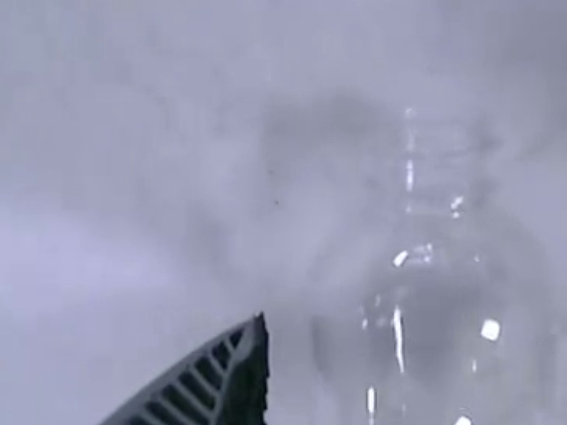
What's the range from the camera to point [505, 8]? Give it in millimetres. 128 mm.
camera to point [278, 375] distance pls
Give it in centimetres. 15 cm.
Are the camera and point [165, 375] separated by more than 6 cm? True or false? True.
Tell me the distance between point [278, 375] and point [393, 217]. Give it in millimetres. 42 mm.
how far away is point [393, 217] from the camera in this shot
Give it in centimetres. 14 cm.
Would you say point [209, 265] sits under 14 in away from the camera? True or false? True.
